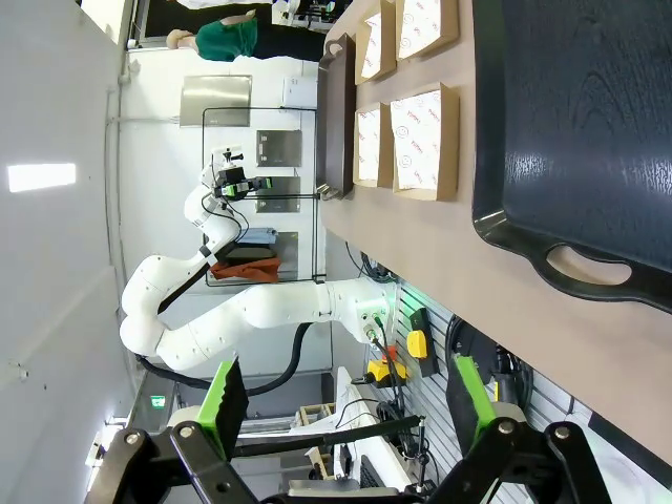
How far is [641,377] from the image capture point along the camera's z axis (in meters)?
0.20

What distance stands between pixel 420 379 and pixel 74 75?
3449 millimetres

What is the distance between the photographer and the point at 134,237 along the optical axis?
12.903 feet

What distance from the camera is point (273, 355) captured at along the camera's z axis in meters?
4.44

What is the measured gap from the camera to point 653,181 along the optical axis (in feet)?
0.62

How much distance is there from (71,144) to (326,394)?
13.590 feet

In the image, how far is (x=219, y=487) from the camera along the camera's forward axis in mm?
74

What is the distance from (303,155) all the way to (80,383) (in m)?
3.32

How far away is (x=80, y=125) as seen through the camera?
269.3cm

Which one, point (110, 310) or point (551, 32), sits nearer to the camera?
point (551, 32)

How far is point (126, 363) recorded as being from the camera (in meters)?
3.91

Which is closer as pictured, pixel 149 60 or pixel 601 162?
pixel 601 162

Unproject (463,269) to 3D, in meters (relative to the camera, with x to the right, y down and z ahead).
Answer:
(0.145, 0.010, 0.436)

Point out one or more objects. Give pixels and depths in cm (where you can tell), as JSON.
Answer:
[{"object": "boxes", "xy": [425, 142], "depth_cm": 48.9}, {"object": "brown tray", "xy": [336, 105]}, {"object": "black tray", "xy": [578, 117], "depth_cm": 24.6}]

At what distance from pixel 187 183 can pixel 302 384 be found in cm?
287.6

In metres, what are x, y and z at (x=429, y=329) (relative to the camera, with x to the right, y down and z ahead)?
(0.195, 0.150, 0.813)

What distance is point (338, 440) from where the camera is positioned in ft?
2.13

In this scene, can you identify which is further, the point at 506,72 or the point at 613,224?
the point at 506,72
